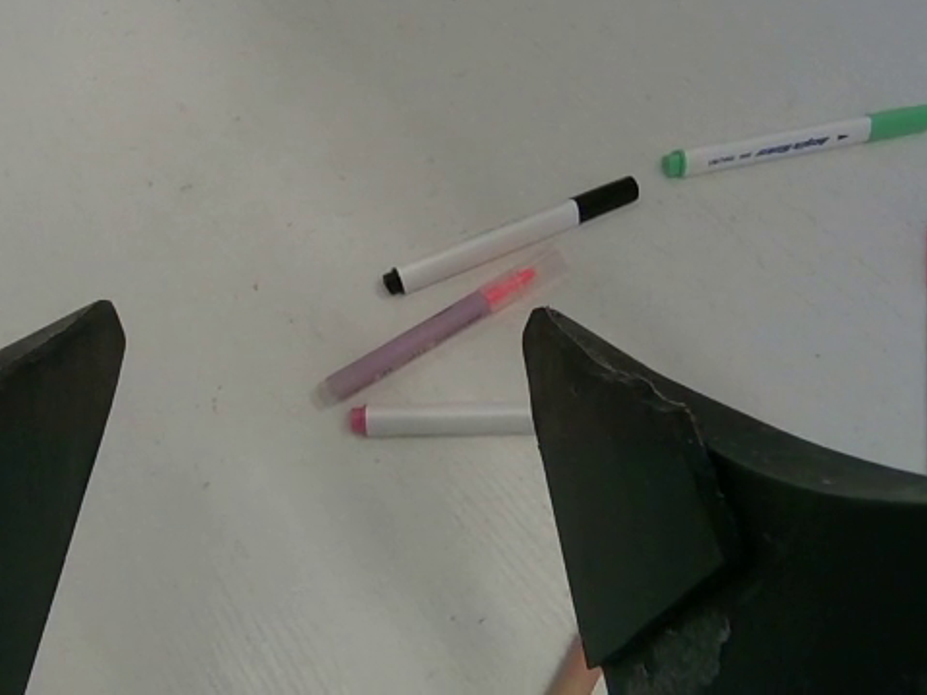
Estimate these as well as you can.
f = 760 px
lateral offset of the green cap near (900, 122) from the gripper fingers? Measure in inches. Right 10.0 in
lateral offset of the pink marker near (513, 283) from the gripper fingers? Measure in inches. Right 3.0 in
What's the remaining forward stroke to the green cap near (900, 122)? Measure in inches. About 7.0 in
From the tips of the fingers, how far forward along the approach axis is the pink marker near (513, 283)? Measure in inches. About 4.5 in
